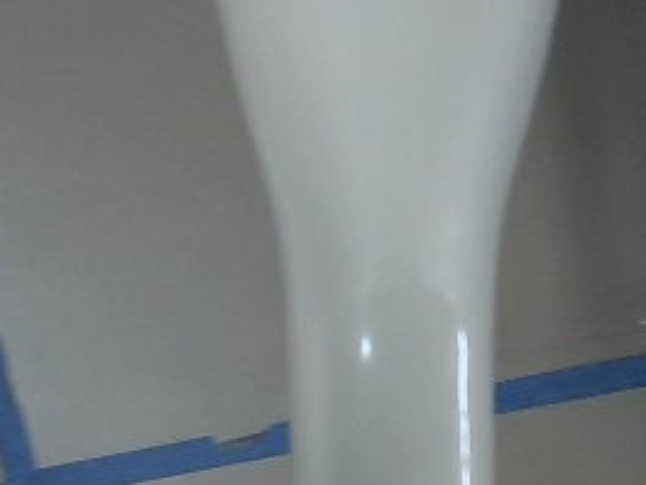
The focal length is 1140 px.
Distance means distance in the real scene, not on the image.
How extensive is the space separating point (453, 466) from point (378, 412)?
0.011 m

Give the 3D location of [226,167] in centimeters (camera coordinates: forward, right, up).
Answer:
(29.3, -2.5, 1.9)

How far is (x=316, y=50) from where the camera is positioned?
0.123 meters

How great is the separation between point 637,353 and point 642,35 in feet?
0.282

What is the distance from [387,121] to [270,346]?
19.0 centimetres

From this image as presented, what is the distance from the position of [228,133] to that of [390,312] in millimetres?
171

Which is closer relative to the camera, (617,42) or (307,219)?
(307,219)

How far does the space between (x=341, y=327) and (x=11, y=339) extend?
194 millimetres

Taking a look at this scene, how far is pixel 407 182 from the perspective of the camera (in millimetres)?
125

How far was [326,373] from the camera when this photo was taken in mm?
128

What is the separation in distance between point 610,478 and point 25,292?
17.3 cm

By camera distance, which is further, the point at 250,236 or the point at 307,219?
the point at 250,236

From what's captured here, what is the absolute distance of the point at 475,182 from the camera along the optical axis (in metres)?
0.127

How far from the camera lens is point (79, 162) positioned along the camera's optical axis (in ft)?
0.950

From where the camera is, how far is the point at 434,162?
0.125 m

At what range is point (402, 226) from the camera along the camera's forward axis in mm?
125

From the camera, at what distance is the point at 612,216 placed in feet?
0.999

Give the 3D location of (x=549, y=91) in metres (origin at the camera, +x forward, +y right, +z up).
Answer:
(0.294, 0.057, 0.038)

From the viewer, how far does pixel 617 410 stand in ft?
1.050

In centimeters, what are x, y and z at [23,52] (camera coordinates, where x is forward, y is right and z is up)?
(28.1, -7.3, 4.6)
